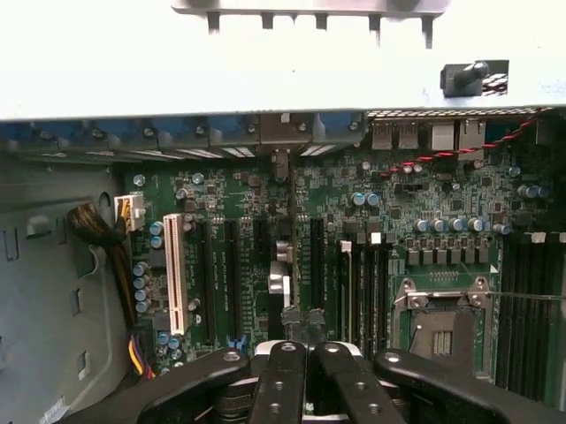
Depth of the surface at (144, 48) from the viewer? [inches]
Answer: Approx. 10.0 in.
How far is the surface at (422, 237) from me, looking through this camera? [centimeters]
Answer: Approx. 25.6 cm.
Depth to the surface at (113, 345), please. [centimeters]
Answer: Approx. 23.9 cm.
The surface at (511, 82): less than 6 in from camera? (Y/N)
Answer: Y.
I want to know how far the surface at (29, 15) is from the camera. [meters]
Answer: Approx. 0.249 m.
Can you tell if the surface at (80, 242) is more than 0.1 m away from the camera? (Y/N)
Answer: Y.
